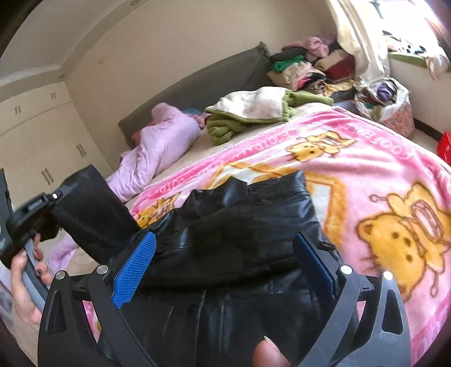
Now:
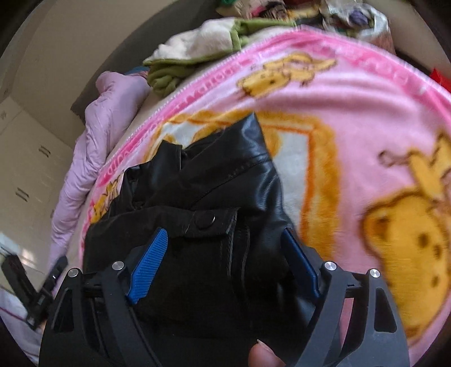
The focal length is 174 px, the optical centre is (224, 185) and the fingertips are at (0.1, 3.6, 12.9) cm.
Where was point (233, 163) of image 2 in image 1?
[290, 193]
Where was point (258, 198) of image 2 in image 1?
[303, 211]
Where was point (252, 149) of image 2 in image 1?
[301, 188]
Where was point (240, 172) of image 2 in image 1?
[294, 198]
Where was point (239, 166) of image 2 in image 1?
[293, 195]
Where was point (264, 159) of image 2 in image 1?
[306, 194]
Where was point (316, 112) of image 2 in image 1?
[337, 174]
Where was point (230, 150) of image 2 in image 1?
[289, 186]
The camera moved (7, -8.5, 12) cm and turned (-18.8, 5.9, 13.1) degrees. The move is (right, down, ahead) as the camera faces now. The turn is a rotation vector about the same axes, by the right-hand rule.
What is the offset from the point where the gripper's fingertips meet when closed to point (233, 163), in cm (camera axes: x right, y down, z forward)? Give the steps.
In image 1: (290, 193)
Lens distortion: small
With the camera's turn undone = (290, 193) rotated by (18.8, -5.9, -13.1) degrees = (267, 122)
Disparity in y = 122 - 163 = -41 px
Pixels from centre = 122 - 185 = -63 px
Depth = (focal length * move down - pixels from centre * move ahead) / disparity = (174 * (-8.5) - (-63) * 12) / (-41) = (-1479 - (-756)) / (-41) = -723 / (-41) = 17.6 cm
Right of the camera = (x - centre x) * depth / focal length = (233 - 224) * 17.6 / 174 = 0.9 cm
Down from the camera = (y - centre y) * depth / focal length = (163 - 185) * 17.6 / 174 = -2.2 cm
Offset = (right, down, depth) - fingertips = (0.9, -2.2, 17.6) - (0.1, 3.6, 12.9) = (0.8, -5.8, 4.7) cm
Between the fingers? no
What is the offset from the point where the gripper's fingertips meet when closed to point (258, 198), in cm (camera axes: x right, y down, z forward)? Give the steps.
In image 1: (303, 211)
Lens distortion: small
With the camera's turn undone = (303, 211) rotated by (18.8, -5.9, -13.1) degrees = (281, 138)
Disparity in y = 138 - 198 = -60 px
Pixels from centre = 138 - 185 = -47 px
Depth = (focal length * move down - pixels from centre * move ahead) / disparity = (174 * (-8.5) - (-47) * 12) / (-60) = (-1479 - (-564)) / (-60) = -915 / (-60) = 15.2 cm
Right of the camera = (x - centre x) * depth / focal length = (258 - 224) * 15.2 / 174 = 3.0 cm
Down from the camera = (y - centre y) * depth / focal length = (198 - 185) * 15.2 / 174 = 1.1 cm
Offset = (right, down, depth) - fingertips = (3.0, 1.1, 15.2) - (0.1, 3.6, 12.9) = (2.9, -2.5, 2.3) cm
Between the fingers? no
